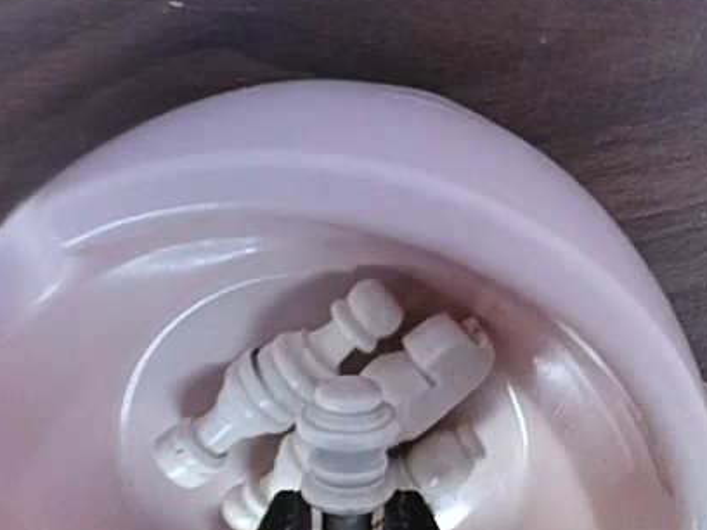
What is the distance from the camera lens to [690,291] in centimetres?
11.5

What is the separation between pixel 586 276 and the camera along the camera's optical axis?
6.6 centimetres

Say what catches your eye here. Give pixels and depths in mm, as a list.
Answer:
- pink double bowl (297, 125): 70 mm

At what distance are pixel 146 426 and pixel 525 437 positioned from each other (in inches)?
3.12

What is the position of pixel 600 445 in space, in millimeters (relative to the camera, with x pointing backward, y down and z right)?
(-89, 31, 41)

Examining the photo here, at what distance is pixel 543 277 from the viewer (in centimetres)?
6.7

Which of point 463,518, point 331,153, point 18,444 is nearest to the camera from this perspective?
point 331,153

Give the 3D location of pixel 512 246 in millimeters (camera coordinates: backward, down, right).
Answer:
(-66, -2, 18)

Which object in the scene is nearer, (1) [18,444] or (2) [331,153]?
(2) [331,153]

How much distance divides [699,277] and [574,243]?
0.070m

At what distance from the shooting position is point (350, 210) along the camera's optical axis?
67mm

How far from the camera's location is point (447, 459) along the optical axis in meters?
0.110

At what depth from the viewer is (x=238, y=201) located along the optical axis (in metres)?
0.068

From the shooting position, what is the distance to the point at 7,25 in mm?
116

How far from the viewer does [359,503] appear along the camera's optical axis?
0.280ft

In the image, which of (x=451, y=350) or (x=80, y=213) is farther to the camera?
(x=451, y=350)
